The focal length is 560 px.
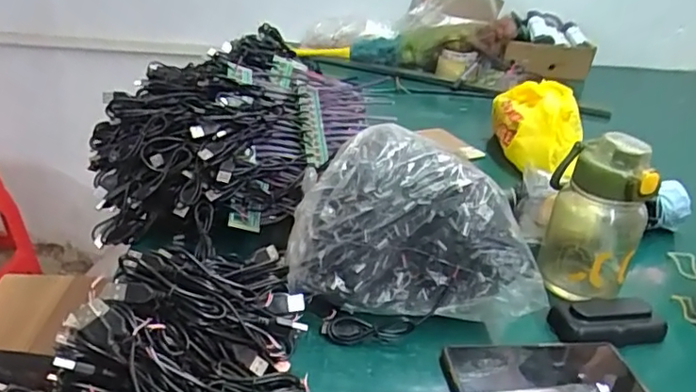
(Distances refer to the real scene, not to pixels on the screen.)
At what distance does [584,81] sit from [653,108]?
23.3cm

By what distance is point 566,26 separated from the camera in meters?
1.263

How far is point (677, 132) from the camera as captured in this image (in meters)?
1.408

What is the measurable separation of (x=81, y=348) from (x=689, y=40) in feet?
4.693

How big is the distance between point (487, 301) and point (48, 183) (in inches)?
55.13

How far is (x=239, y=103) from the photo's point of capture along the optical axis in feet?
2.088

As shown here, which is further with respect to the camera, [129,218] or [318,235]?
[129,218]

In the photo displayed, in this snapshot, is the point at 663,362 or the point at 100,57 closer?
the point at 663,362

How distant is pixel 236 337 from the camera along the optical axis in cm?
41.3

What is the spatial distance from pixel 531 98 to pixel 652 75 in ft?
1.920

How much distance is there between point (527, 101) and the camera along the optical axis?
2.867ft

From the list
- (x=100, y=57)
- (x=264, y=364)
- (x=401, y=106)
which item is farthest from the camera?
(x=100, y=57)

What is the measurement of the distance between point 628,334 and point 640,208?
0.123 metres

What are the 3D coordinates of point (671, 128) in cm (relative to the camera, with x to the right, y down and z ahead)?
(80.4, -16.7, 140.0)

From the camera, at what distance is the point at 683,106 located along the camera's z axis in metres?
1.336

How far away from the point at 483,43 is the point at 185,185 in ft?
2.652

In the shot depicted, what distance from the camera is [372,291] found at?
521 mm

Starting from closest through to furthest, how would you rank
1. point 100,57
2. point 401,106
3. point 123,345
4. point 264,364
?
point 123,345, point 264,364, point 401,106, point 100,57

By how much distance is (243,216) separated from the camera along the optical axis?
0.589 m

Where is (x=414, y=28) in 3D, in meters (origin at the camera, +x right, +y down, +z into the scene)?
(0.137, -0.346, 1.164)

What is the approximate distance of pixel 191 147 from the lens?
0.586 m

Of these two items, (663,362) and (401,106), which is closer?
(663,362)

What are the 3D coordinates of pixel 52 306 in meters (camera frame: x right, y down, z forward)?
(-0.435, 0.163, 0.830)
